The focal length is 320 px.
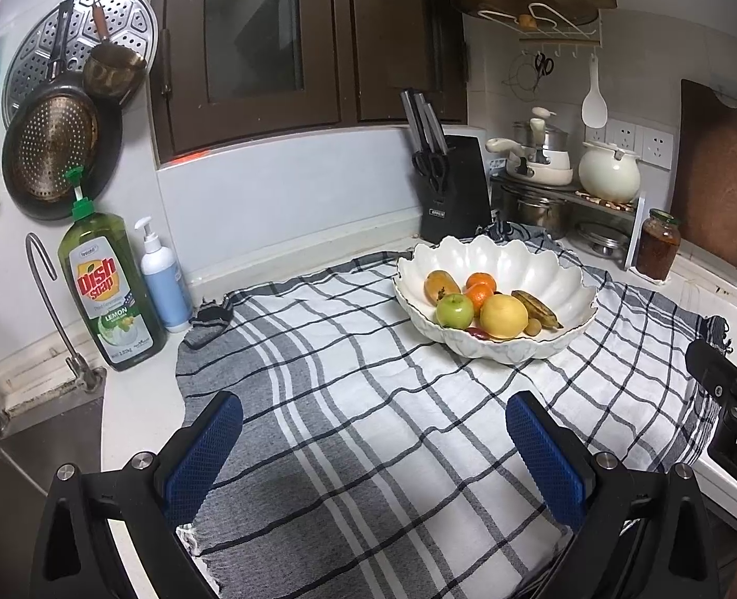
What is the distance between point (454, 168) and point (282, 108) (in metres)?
0.35

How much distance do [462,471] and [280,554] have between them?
169mm

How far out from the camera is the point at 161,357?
15.83 inches

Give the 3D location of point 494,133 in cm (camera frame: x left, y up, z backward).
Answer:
(-34.4, 45.7, -74.7)

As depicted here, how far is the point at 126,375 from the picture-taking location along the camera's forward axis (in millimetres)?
366

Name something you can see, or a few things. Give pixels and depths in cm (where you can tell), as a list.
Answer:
- white pump bottle (162, 276): 40.0 cm
- tap (50, 302)

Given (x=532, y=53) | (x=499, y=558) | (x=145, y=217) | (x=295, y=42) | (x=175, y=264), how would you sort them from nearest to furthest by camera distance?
1. (x=499, y=558)
2. (x=145, y=217)
3. (x=175, y=264)
4. (x=295, y=42)
5. (x=532, y=53)

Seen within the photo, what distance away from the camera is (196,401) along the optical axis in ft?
1.04

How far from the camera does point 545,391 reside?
0.31m

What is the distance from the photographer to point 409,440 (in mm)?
280

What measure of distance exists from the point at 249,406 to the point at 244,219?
0.33 meters

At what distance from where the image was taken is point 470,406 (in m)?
0.31

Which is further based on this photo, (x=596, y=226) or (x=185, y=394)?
(x=596, y=226)

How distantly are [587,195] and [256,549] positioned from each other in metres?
0.84

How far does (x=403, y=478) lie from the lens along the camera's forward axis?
245 millimetres

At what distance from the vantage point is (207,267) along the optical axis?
0.51 metres

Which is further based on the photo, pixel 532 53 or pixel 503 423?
pixel 532 53

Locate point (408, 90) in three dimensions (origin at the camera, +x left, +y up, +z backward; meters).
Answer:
(-0.073, 0.393, -0.507)
